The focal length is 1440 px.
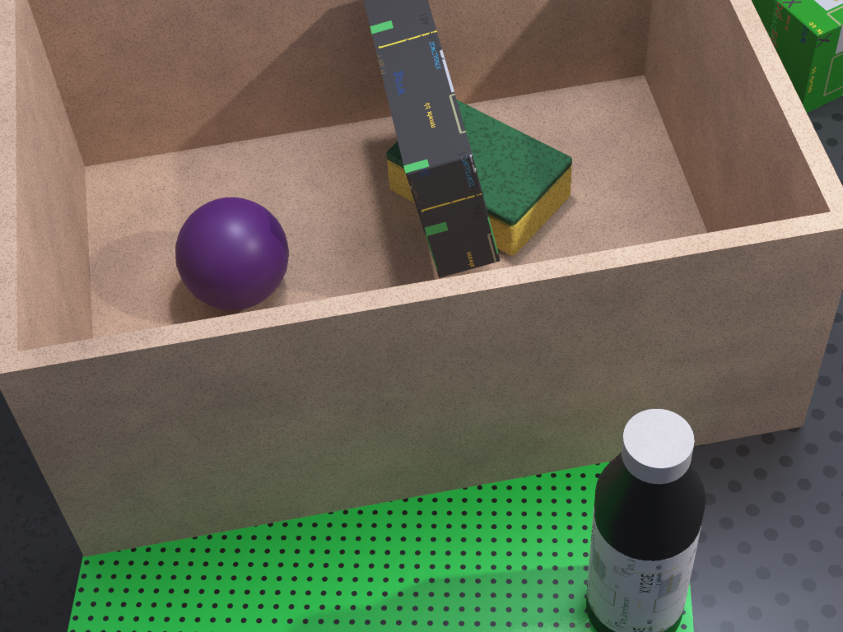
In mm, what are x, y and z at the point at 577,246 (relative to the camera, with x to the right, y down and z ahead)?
(96, -43, 882)

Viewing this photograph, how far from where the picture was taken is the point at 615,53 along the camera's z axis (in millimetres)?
951

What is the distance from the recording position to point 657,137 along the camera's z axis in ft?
3.069

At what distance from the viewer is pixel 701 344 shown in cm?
71.8

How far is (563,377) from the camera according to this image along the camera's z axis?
28.30 inches

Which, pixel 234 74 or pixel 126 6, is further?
pixel 234 74

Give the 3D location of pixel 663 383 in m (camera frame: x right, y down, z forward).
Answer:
(0.125, 0.034, 0.739)

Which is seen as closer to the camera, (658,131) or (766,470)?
(766,470)

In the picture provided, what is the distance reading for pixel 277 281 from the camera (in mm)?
840

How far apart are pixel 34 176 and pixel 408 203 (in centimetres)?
24.7

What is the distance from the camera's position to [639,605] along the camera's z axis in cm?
68.4

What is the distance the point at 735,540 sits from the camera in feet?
2.488

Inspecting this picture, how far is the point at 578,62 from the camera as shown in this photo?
952 millimetres

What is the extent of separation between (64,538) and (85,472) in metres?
1.169

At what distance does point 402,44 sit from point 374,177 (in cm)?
12.5

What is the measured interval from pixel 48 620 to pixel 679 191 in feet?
3.753

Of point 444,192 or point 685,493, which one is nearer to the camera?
point 685,493
